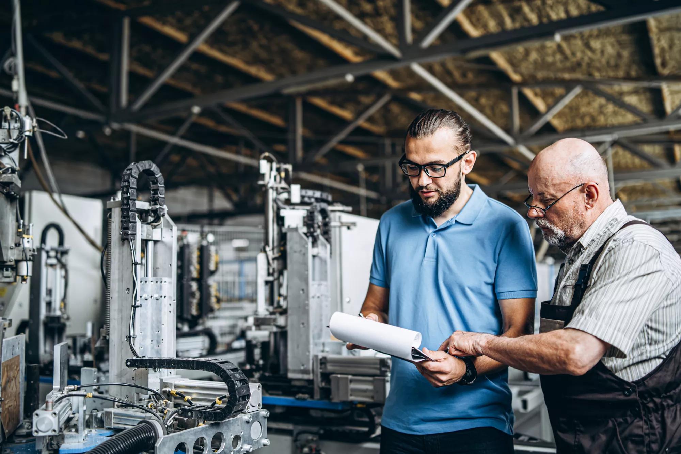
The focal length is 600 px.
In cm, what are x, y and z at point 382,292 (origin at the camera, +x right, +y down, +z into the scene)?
(15, 24, 216)

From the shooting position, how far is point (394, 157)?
9.02 metres

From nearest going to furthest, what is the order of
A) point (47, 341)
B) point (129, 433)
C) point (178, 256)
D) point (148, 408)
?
1. point (129, 433)
2. point (148, 408)
3. point (47, 341)
4. point (178, 256)

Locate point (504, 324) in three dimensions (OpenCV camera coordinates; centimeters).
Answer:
(51, 30, 184)

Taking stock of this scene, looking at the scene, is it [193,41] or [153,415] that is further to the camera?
[193,41]

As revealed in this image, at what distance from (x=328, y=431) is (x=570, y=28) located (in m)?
3.30

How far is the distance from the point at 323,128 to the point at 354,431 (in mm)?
7175

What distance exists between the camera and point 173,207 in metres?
13.8

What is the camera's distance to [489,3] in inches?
220

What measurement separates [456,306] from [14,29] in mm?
4344

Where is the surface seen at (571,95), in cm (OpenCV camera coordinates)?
(261, -148, 673)

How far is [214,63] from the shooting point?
7.18 m

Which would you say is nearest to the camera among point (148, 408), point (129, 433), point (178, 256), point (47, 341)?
point (129, 433)

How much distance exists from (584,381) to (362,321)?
24.8 inches

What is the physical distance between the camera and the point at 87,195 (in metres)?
11.4

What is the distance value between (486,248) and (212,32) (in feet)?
16.9

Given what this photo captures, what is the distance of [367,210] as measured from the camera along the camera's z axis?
1399cm

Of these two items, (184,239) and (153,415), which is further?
(184,239)

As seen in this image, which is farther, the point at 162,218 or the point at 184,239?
the point at 184,239

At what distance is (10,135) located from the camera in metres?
2.56

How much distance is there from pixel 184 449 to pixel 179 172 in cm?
994

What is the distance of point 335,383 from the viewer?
3217 mm

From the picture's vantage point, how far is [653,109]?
8.45 metres
